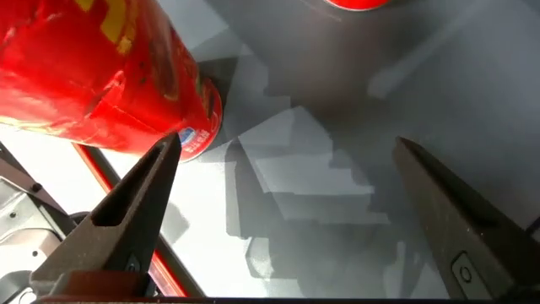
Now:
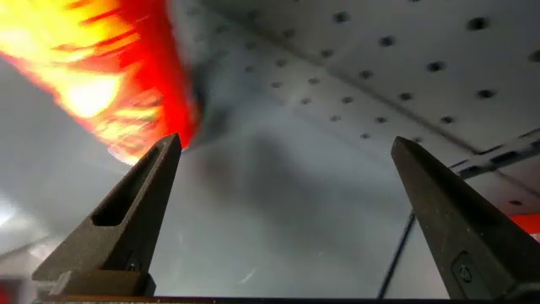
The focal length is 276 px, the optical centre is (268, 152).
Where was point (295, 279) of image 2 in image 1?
[461, 139]
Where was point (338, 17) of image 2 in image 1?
out of view
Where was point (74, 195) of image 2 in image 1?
[259, 17]
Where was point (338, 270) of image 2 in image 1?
[508, 144]
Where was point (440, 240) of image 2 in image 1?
on the gripper
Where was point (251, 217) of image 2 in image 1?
[426, 73]
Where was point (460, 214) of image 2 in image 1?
on the gripper
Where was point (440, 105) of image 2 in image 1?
out of view
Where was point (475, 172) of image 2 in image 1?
out of view
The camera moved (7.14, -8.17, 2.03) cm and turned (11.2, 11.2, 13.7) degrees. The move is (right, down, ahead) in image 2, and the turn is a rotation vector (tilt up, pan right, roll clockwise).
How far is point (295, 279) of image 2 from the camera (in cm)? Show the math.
In image 1: (461, 139)
Lens distortion: small
Without the rotation = (461, 139) rotated by (-11.2, -11.2, -13.7) degrees = (388, 157)
Shift in y = 157 - 279 = -122 px
Pixels from centre = 157 - 152 = 5 px
Depth = (focal length × move down - pixels from centre × move ahead) / shift = (276 × (-8.17) - 5 × 2.03) / (-122) = (-2254.92 - 10.15) / (-122) = -2265.07 / (-122) = 18.6 cm
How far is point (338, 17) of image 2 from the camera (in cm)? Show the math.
In image 1: out of view, so can't triangulate
Depth by eye ≈ 14.7 cm
